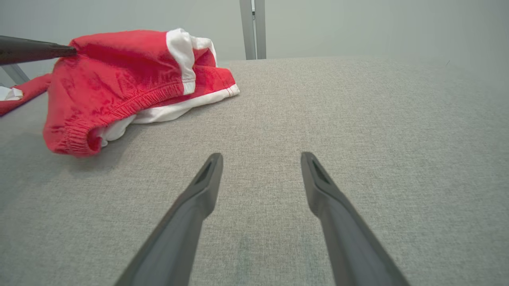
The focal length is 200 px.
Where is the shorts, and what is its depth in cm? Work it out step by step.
Pixel: (111, 75)
Endpoints: (47, 112), (212, 42)
Apparent span = √((212 - 47)² + (112 - 42)²) = 179 px
Actual span ≈ 20.4 cm
Depth = focal length · actual span / apparent span = 200 · 20.4 / 179 = 22.8 cm
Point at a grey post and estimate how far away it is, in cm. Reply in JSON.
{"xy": [251, 27], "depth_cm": 65.2}
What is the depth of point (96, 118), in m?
0.20
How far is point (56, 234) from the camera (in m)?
0.17
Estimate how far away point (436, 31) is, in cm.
61.0
